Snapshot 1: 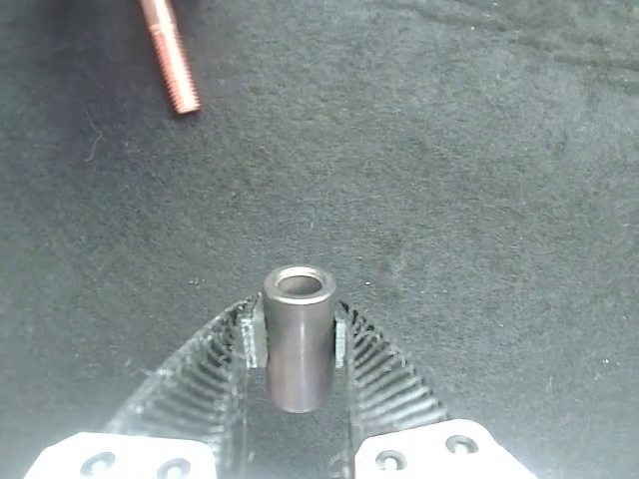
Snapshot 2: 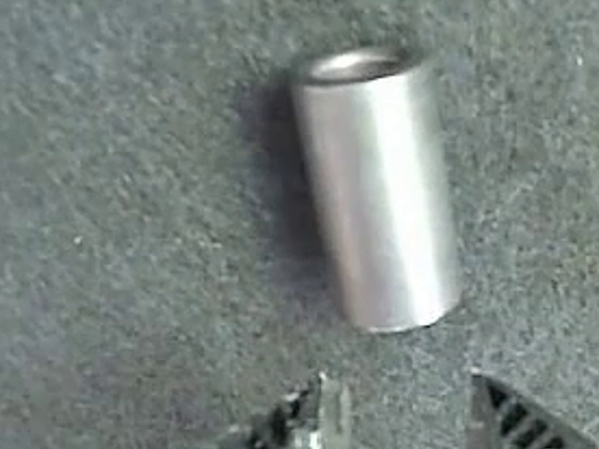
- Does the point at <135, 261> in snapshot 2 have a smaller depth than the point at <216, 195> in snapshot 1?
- Yes.
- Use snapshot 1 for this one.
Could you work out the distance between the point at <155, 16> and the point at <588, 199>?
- 18.0 centimeters.
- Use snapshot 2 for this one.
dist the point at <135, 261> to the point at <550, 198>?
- 6.3 centimeters.
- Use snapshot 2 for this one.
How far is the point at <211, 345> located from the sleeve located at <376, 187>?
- 5.0 centimeters.
